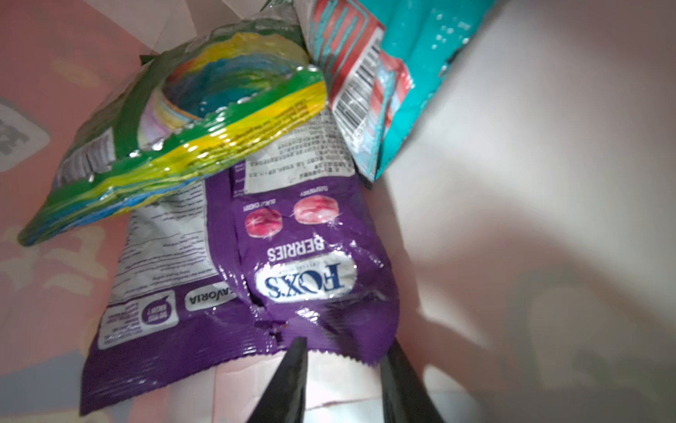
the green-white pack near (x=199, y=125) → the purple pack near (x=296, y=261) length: 58 millimetres
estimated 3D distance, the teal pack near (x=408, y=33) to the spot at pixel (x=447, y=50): 11 millimetres
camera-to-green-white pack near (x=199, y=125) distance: 94 millimetres
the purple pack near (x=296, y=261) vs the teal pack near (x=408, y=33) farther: The purple pack
